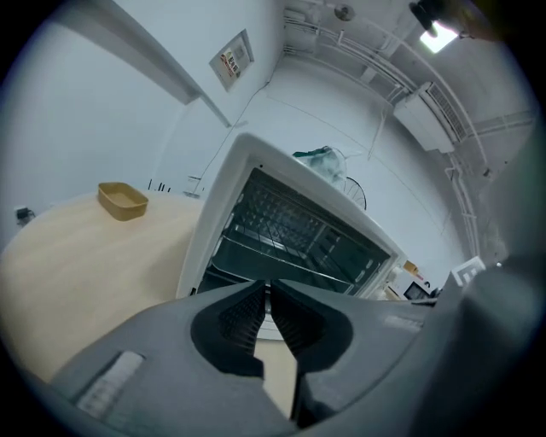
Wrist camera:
The camera is separated from the surface at [254, 243] by 38.4 centimeters.
The camera is separated from the surface at [302, 254] by 45.1 centimeters.
The camera is separated from the surface at [252, 168] by 12.4 centimeters.
The camera is separated from the surface at [381, 154] by 139.4 centimeters.
